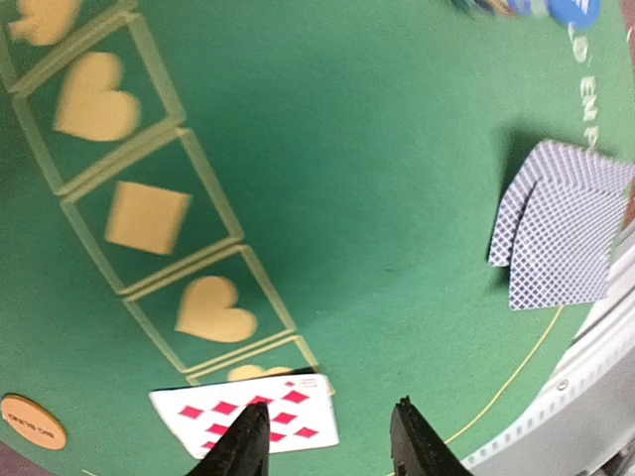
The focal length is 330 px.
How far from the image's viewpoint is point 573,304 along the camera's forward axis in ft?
0.528

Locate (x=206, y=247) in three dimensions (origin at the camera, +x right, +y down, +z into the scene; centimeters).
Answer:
(-4.3, 0.0, 11.4)

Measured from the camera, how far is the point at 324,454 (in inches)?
6.75

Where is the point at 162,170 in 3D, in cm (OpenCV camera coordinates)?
(-5.5, -2.6, 10.1)

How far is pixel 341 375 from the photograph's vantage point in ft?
0.483

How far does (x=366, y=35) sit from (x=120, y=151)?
0.299 ft

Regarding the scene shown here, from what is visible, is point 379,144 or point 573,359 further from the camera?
point 573,359

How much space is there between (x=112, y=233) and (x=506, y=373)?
213 mm

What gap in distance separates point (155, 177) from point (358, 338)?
10.3cm

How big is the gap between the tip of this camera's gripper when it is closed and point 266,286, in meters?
0.054

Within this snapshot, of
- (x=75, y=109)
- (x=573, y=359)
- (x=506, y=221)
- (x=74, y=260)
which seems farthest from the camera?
(x=573, y=359)

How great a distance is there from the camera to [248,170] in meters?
0.106

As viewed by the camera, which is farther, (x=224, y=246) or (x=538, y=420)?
(x=538, y=420)

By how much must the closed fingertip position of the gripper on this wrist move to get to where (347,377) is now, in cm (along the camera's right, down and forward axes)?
(0.9, 0.9, 5.5)

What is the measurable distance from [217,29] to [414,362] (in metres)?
0.161

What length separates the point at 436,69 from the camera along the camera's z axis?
0.102 m

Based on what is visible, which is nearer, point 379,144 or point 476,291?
point 379,144

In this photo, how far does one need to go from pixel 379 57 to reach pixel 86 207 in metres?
0.116

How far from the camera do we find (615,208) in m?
0.132

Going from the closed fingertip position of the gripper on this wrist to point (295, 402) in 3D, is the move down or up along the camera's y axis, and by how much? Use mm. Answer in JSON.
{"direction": "down", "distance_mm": 22}

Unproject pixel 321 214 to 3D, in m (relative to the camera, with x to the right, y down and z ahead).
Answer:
(-0.002, -0.012, 0.116)

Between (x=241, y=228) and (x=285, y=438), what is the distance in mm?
118

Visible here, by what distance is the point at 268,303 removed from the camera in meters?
0.127

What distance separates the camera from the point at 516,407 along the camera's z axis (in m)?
0.185

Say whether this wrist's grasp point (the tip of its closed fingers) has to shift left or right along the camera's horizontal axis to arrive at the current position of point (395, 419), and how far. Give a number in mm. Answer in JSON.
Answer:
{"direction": "right", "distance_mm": 20}

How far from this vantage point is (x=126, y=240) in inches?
4.23

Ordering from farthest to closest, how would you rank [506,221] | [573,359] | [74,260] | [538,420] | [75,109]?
1. [538,420]
2. [573,359]
3. [506,221]
4. [74,260]
5. [75,109]
